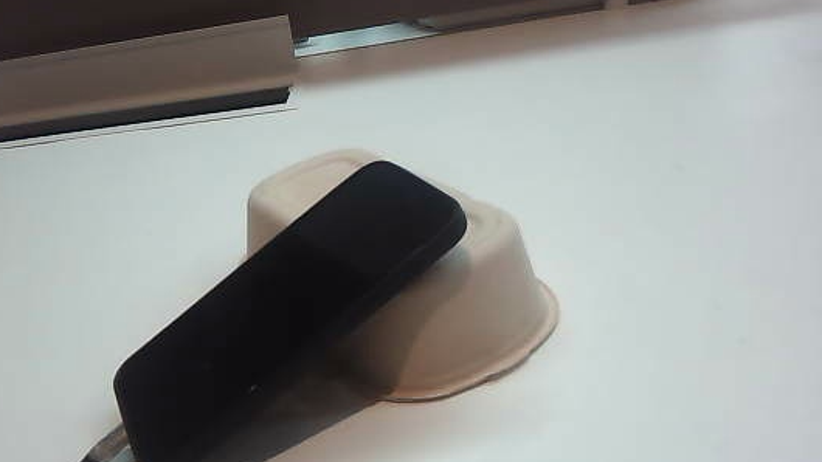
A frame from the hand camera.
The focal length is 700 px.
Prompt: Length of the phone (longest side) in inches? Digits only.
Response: 6.4

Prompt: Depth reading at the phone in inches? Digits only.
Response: 11.2

